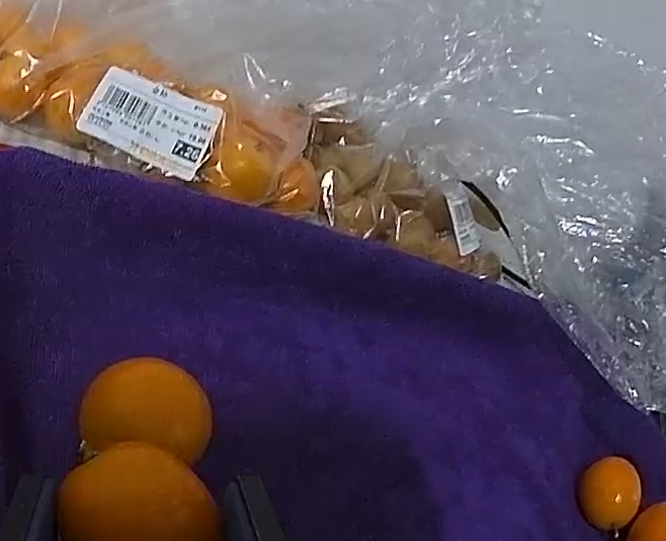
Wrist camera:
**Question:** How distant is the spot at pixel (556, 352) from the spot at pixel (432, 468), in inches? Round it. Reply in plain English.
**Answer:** As the crow flies, the spot at pixel (432, 468) to the spot at pixel (556, 352) is 5 inches.

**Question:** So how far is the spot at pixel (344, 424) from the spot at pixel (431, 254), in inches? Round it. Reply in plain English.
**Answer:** The straight-line distance between the spot at pixel (344, 424) and the spot at pixel (431, 254) is 5 inches.

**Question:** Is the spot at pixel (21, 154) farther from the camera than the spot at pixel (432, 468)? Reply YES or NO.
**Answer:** NO

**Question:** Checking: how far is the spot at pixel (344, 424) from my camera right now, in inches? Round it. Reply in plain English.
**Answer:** Relative to the camera, the spot at pixel (344, 424) sits at a depth of 8 inches.

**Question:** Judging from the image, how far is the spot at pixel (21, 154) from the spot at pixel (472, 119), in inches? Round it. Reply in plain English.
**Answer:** A straight line from the spot at pixel (21, 154) to the spot at pixel (472, 119) would be 9 inches long.

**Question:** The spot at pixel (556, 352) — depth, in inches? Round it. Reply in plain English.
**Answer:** The distance from the camera to the spot at pixel (556, 352) is 12 inches.

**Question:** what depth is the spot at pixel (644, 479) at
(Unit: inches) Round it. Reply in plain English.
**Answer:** The camera is separated from the spot at pixel (644, 479) by 11 inches.

